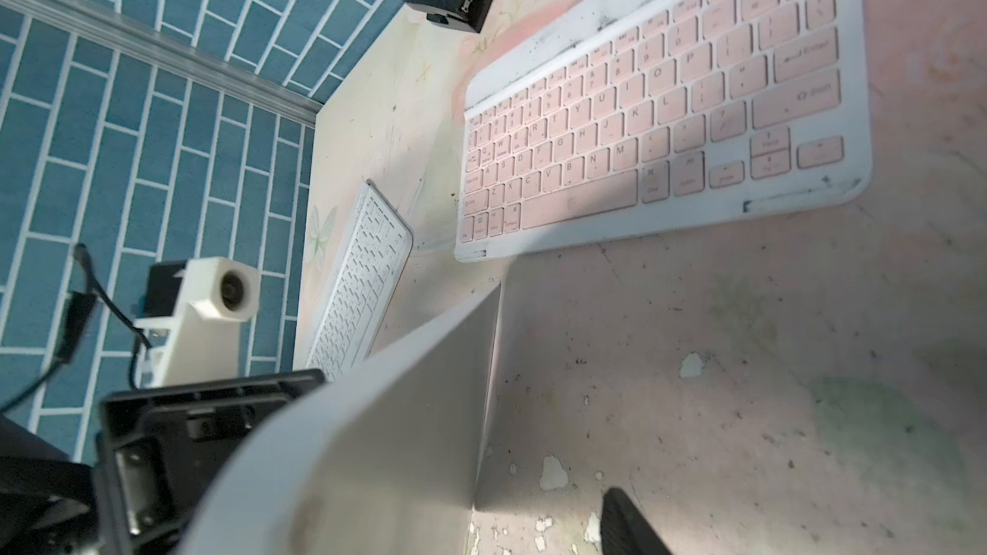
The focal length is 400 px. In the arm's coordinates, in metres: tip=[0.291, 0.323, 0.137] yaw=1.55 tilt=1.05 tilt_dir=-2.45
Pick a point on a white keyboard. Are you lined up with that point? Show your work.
White keyboard: at (679, 108)
Going straight down, the gripper lands at: (705, 455)
Offset right in the image ≈ 0.009 m, ignoring height (the point only appears left of the landing spot because of the viewpoint)
Offset up in the image ≈ 0.154 m
Image right, in the arm's axes = (cos(yaw), sin(yaw)) = (cos(1.55), sin(1.55)) = (0.021, 1.000)
Image up, in the arm's axes = (-sin(yaw), cos(yaw)) = (-1.000, 0.021)
Move = offset right * image right + offset up * image up = 0.009 * (0.021, 1.000) + 0.154 * (-1.000, 0.021) = (-0.154, 0.012) m
New position = tip + move = (0.291, 0.323) + (-0.154, 0.012) = (0.137, 0.335) m
Distance to move = sqrt((-0.154)^2 + 0.012^2) = 0.154 m
Lined up (within 0.02 m)? 0.154 >= 0.02, so no
